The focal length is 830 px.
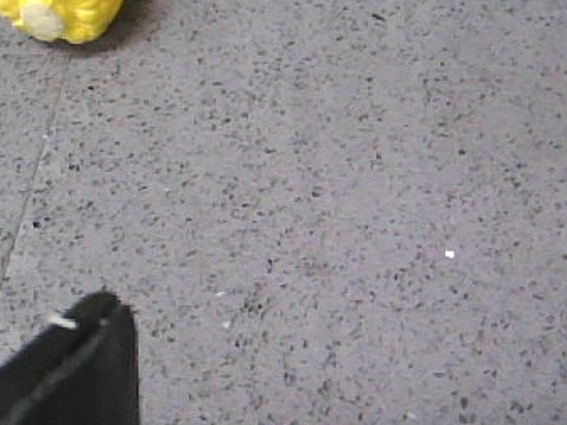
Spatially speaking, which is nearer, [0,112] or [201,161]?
[201,161]

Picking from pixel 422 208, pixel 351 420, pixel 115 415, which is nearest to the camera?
pixel 115 415

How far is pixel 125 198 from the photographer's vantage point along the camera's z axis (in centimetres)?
29.9

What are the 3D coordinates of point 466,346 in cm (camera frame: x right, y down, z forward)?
(5.7, 4.1, 25.9)

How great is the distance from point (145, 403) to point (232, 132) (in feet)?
0.331

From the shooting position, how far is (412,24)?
1.079 feet

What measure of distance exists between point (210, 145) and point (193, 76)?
3.5cm

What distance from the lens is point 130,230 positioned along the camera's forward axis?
29.3 centimetres

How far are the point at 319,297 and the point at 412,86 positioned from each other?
0.304 feet

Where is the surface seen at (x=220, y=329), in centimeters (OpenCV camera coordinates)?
(-2.0, 3.6, 27.1)

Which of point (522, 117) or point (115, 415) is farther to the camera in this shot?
point (522, 117)

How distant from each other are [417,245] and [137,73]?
0.433 feet

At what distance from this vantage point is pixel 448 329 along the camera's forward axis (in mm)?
262

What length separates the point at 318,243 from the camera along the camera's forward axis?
283 millimetres

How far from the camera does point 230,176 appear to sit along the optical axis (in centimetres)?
30.0

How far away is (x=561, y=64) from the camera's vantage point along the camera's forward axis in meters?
0.310

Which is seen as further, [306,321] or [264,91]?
[264,91]

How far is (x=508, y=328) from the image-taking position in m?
0.260

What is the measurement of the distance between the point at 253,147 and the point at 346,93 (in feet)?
0.137

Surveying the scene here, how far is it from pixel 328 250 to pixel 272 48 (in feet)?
0.309

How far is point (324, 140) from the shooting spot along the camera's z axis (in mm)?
303

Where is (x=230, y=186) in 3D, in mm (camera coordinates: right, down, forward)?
(-19, -9, 297)

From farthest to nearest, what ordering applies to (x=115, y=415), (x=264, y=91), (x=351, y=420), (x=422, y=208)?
(x=264, y=91)
(x=422, y=208)
(x=351, y=420)
(x=115, y=415)
